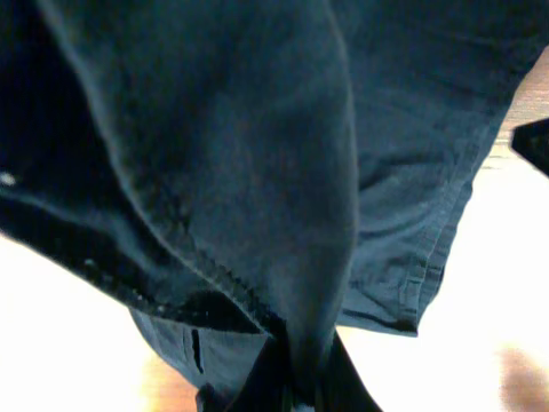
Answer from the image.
| the spot at pixel (384, 182) z distance from camera (cm) | 27.0 |
| the spot at pixel (479, 24) or the spot at pixel (479, 387) nearer camera | spot at pixel (479, 24) |
| the spot at pixel (464, 362) camera range (cm) | 34.1 |
| the spot at pixel (135, 362) observed depth (cm) | 35.3 |
| less depth (the spot at pixel (431, 394) vs the spot at pixel (399, 50)) | spot at pixel (399, 50) |
| the spot at pixel (384, 182) ↔ the spot at pixel (135, 362) distance (cm) | 27.8 |
| Distance (the spot at pixel (431, 394), the spot at pixel (464, 362)) (cm) | 4.9 |
